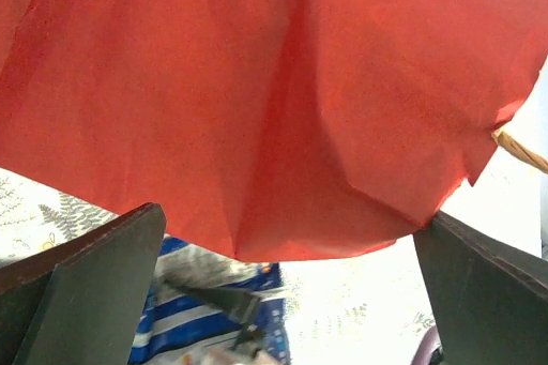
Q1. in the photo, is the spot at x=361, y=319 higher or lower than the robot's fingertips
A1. In the photo, the spot at x=361, y=319 appears lower than the robot's fingertips.

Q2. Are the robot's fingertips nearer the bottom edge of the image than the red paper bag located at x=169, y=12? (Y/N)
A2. Y.

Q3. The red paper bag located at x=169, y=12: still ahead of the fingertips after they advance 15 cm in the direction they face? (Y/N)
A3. N

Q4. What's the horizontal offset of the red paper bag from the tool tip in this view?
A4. Something like 5.2 cm left.

